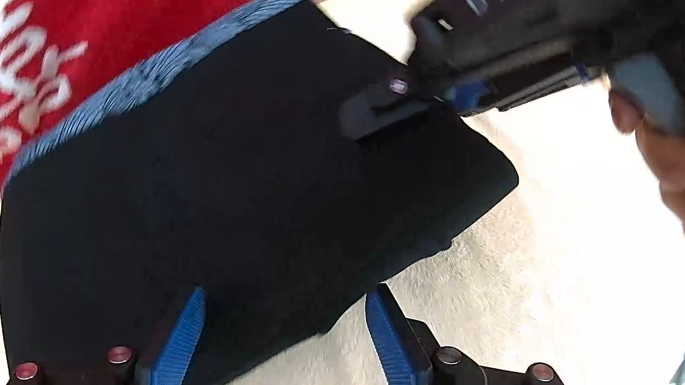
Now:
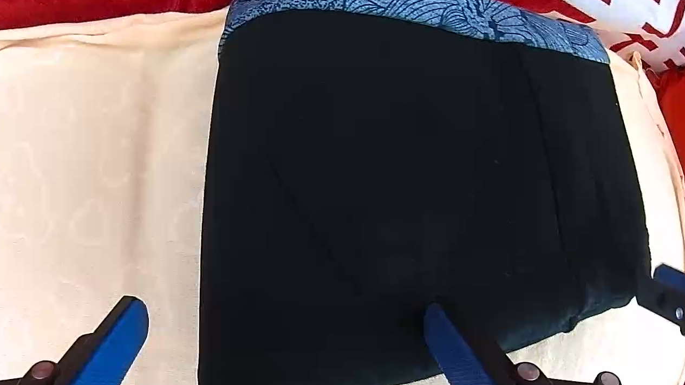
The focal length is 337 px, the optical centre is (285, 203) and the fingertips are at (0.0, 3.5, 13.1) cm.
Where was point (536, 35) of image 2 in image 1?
[196, 50]
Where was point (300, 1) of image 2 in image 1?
[27, 158]
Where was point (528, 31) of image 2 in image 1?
[188, 54]
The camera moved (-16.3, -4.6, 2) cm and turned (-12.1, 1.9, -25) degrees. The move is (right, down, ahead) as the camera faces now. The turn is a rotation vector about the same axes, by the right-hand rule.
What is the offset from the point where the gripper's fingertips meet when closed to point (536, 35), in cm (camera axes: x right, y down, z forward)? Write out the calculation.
In image 1: (196, 50)
Lens distortion: too large to triangulate
Depth by eye ~ 14.6 cm
Right of the camera ~ 15.7 cm
Down from the camera ~ -10.5 cm
From the fingertips = (right, down, depth) - fingertips = (15.7, -10.5, 14.6) - (0.0, 3.5, 13.1) = (15.7, -14.0, 1.5) cm
Is that point where the fingertips would close? no
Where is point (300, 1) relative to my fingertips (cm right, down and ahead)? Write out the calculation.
In image 1: (27, 158)
Lens distortion: too large to triangulate
Depth by eye ~ 14.2 cm
Right of the camera ~ 0.8 cm
Down from the camera ~ -9.8 cm
From the fingertips = (right, down, depth) - fingertips = (0.8, -9.8, 14.2) - (0.0, 3.5, 13.1) = (0.8, -13.3, 1.1) cm
Is that point where the fingertips would close? no
